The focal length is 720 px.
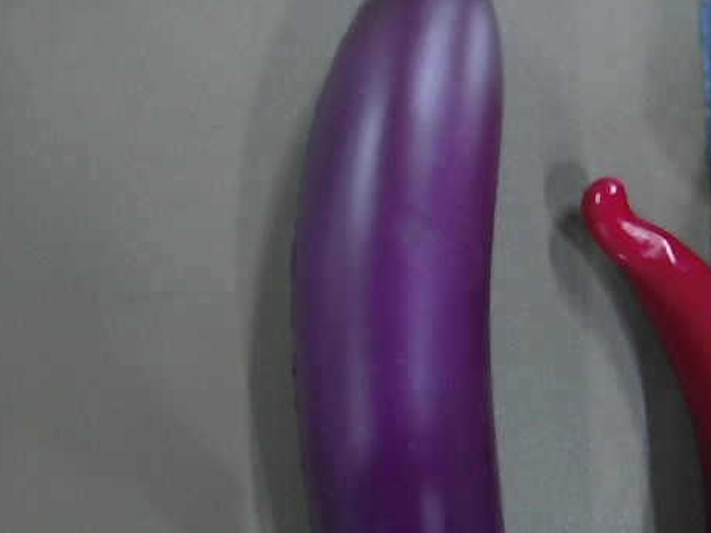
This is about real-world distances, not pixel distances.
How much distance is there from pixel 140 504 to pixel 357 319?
0.074m

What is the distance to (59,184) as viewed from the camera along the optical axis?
0.167 meters

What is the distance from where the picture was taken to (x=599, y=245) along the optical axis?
6.72 inches

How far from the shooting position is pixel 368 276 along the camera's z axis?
0.463ft

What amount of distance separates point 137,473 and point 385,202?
3.48 inches

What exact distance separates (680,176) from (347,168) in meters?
0.094

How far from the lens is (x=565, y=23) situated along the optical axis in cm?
17.9

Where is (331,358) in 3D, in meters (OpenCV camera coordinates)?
(-0.005, 0.018, 0.143)

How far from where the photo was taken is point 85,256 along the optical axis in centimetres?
16.8

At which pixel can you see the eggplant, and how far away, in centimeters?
[403, 316], 14.0 centimeters

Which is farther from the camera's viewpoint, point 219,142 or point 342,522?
point 219,142

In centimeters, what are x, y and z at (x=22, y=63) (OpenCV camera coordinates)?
(-7.7, -4.7, 16.6)

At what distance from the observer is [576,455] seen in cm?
18.2

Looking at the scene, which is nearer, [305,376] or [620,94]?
[305,376]

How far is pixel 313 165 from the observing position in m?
0.153

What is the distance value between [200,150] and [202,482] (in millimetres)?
79

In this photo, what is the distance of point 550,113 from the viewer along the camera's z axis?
0.179 meters
